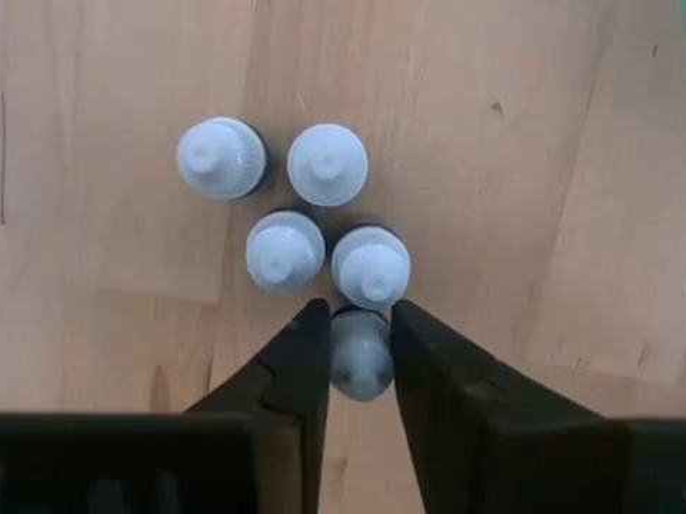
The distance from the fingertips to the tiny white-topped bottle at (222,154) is 2.1 in.
